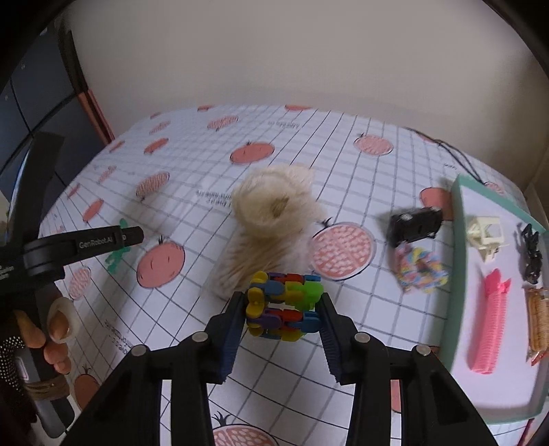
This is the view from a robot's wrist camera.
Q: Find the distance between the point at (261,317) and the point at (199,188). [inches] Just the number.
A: 9.4
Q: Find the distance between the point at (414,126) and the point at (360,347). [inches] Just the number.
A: 20.1
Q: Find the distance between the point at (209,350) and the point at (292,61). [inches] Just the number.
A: 22.5
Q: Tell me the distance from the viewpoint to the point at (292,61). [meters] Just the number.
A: 0.374
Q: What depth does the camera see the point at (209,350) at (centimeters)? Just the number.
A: 7.3
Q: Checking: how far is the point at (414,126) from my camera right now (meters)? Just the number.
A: 0.361
